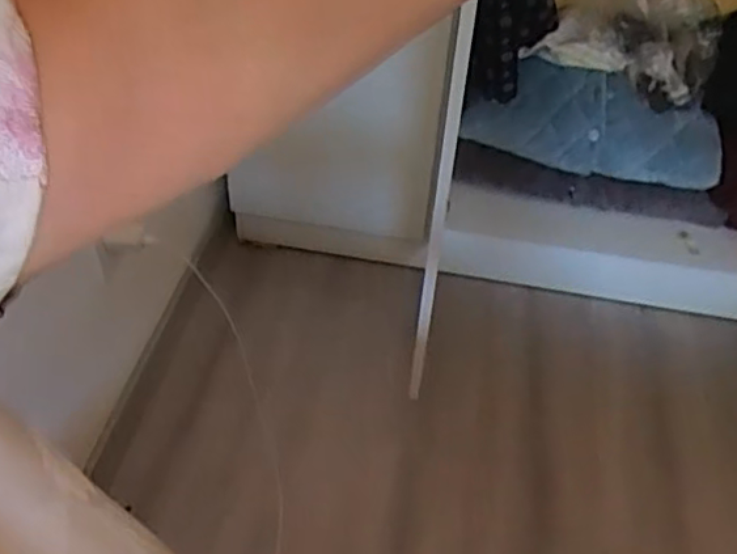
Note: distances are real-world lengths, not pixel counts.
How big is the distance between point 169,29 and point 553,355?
128.2 centimetres

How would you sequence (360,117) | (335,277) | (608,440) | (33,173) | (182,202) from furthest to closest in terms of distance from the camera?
(335,277), (608,440), (360,117), (182,202), (33,173)

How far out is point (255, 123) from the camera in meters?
0.23

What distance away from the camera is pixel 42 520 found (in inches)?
7.51

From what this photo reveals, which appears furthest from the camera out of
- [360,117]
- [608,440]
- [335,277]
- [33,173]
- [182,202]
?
[335,277]

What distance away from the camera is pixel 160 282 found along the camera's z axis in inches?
42.75

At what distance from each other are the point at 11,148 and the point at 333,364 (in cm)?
120.4

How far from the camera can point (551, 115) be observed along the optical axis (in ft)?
4.49

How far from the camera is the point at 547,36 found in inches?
53.72

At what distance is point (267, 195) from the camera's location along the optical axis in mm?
1389

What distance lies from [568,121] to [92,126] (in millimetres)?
1259

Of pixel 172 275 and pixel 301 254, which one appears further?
pixel 301 254

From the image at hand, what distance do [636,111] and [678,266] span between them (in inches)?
11.22

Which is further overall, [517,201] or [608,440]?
[517,201]

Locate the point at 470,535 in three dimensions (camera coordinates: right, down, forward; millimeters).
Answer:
(160, 405, 1231)

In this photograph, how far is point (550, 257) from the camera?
4.648 feet

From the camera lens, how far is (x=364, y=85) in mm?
1063

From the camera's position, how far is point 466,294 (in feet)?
4.81

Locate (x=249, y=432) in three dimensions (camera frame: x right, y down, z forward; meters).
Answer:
(-0.182, 0.236, 1.167)

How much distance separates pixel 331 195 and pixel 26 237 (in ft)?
3.81

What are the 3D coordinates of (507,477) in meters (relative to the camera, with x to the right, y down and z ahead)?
(0.228, 0.329, 1.287)

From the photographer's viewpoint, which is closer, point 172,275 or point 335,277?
point 172,275

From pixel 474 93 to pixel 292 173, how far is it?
0.34m
